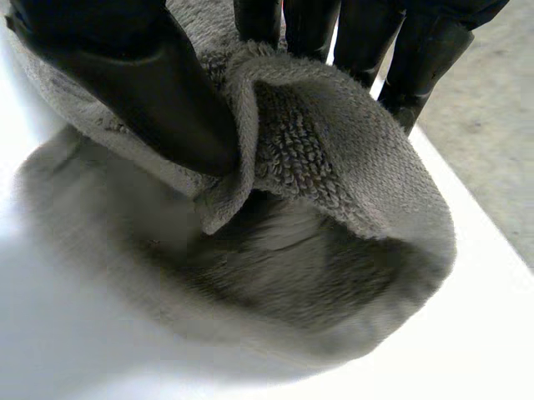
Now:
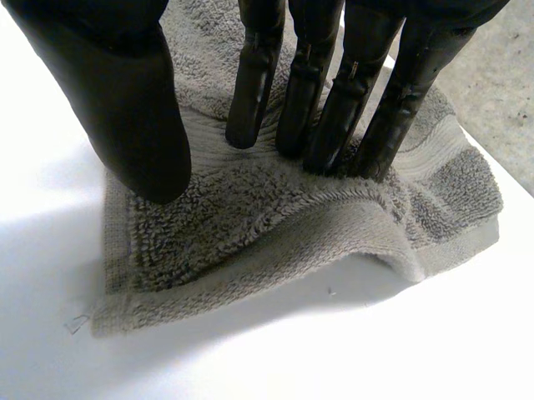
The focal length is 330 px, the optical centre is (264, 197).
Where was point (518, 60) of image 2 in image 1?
[477, 69]
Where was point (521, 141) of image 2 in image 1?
[472, 148]
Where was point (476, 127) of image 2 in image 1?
[432, 130]
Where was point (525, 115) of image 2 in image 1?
[478, 123]
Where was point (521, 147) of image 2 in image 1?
[471, 154]
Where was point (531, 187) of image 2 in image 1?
[476, 194]
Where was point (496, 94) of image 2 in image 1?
[455, 100]
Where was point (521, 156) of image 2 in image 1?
[471, 162]
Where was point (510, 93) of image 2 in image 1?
[467, 101]
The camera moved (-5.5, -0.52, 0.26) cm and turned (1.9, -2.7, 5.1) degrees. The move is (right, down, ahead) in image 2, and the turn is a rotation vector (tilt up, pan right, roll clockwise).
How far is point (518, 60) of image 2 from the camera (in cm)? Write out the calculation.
In image 1: (477, 69)
Lens distortion: small
Without the rotation = (477, 69) rotated by (-1.9, 2.7, -5.1) degrees = (484, 58)
Parallax in x = 484 − 518 = -34 px
Pixels from centre = 484 − 264 = 220 px
Depth = (focal length × move right − pixels from centre × move ahead) / parallax = (330 × (-5.5) − 220 × 0.26) / (-34) = (-1815 − 57.2) / (-34) = -1872.2 / (-34) = 55.1 cm
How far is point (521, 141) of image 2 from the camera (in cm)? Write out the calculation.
In image 1: (472, 148)
Lens distortion: small
Without the rotation = (472, 148) rotated by (-1.9, 2.7, -5.1) degrees = (488, 138)
Parallax in x = 488 − 521 = -33 px
Pixels from centre = 488 − 264 = 224 px
Depth = (focal length × move right − pixels from centre × move ahead) / parallax = (330 × (-5.5) − 224 × 0.26) / (-33) = (-1815 − 58.24) / (-33) = -1873.24 / (-33) = 56.8 cm
